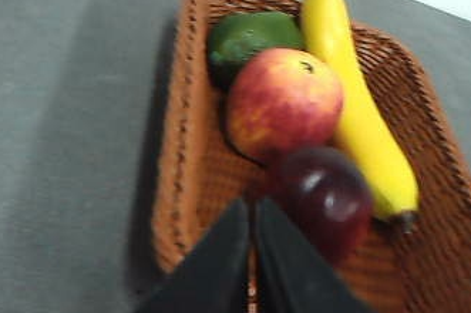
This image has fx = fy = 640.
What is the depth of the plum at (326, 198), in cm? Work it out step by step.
Actual span: about 5.6 cm
Opposite edges: (286, 154), (362, 236)
Span in pixels = sqrt((362 - 286)^2 + (236 - 154)^2) = 112 px
Depth = focal length * actual span / span in pixels = 640 * 5.6 / 112 = 32.0 cm
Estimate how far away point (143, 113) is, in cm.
41.5
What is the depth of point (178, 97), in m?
0.34
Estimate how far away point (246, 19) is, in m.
0.44
